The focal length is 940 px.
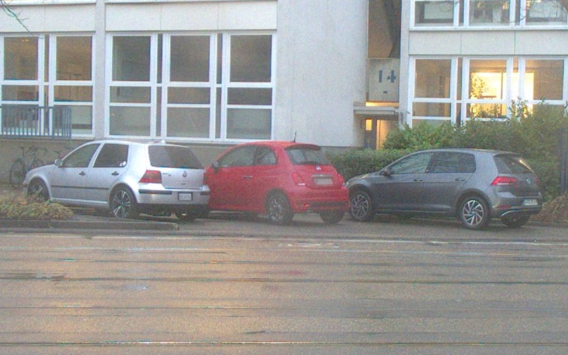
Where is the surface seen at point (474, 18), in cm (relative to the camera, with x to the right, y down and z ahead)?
(635, -505, 3101)

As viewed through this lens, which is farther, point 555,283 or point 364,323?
point 555,283

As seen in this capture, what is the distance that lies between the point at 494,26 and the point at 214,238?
17966mm

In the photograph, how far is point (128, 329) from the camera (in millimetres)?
7412

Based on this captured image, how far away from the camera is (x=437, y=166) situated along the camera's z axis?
17876 mm

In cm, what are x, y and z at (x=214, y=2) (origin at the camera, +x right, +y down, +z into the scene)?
(-190, -454, 2567)

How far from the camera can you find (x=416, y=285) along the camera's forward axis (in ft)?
32.1

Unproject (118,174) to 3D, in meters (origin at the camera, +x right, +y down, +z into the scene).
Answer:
(-2.97, -0.05, 16.93)

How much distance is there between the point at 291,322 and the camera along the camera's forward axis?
7763 millimetres

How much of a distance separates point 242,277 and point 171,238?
450 cm

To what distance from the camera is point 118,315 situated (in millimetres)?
7957

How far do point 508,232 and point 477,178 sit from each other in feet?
4.38

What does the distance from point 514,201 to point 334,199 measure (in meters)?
3.30

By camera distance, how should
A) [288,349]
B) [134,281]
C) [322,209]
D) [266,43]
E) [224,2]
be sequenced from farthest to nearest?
[266,43]
[224,2]
[322,209]
[134,281]
[288,349]

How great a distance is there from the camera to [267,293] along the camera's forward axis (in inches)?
357

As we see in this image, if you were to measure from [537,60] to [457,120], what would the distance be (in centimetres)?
315

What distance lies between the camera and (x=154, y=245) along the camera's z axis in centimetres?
1351

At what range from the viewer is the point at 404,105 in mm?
30928

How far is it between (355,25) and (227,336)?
2453 centimetres

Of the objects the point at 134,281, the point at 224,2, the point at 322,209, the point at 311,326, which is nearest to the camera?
the point at 311,326

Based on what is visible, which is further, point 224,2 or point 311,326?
point 224,2

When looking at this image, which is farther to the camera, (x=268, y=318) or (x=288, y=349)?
(x=268, y=318)

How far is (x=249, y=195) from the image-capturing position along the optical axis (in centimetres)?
1775
